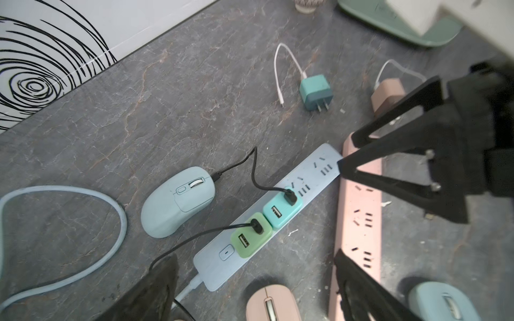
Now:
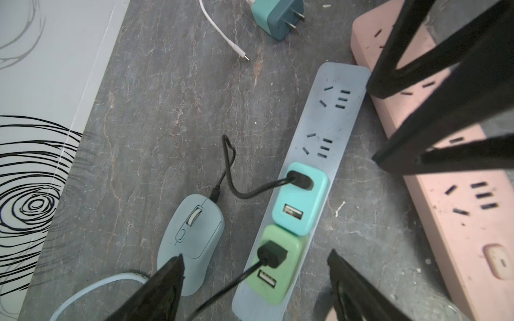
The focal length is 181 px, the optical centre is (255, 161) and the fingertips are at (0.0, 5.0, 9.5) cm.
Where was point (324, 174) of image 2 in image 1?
[302, 202]
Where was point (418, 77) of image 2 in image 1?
[366, 182]
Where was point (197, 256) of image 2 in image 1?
[185, 211]
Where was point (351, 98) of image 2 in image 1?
[331, 172]
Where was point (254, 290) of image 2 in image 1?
[231, 242]
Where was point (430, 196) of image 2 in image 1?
[344, 247]
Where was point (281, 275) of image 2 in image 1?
[254, 242]
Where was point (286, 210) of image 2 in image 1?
[272, 209]
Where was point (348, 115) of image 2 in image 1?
[324, 180]
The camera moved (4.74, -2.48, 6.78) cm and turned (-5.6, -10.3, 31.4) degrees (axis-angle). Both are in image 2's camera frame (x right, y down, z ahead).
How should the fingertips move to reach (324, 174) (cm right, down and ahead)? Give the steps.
Match in image 1: (302, 202)
Lens distortion: small, but non-square pixels can throw off triangulation
Depth by eye ≈ 10.9 cm
Right of the camera = (x - centre x) · depth / focal length = (324 - 255) · 10.9 / 181 = 4.2 cm
Down from the camera = (y - centre y) · depth / focal length = (174 - 161) · 10.9 / 181 = 0.8 cm
Offset = (right, down, depth) - fingertips = (4.2, 0.8, 10.9) - (0.0, 5.0, 9.5) = (4.2, -4.2, 1.4) cm
If I closed now, would that point be between the fingertips? no
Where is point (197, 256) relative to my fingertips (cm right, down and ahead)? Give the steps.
Match in image 1: (185, 211)
Lens distortion: small
With the camera's turn undone = (185, 211) rotated by (5.6, 10.3, -31.4) degrees = (249, 210)
Parallax in x = 249 - 197 = 52 px
Pixels from centre = 249 - 255 = -6 px
Depth = (focal length · move right - pixels from centre · move ahead) / parallax = (181 · 4.74 - (-6) · 6.78) / 52 = (857.94 - (-40.68)) / 52 = 898.62 / 52 = 17.3 cm
Right of the camera ≈ -5.5 cm
Down from the camera ≈ 8.6 cm
Offset = (right, down, depth) - fingertips = (-5.5, 8.6, 17.3) - (0.0, 5.0, 9.5) = (-5.5, 3.6, 7.8) cm
If I closed now, would that point be between the fingertips? no
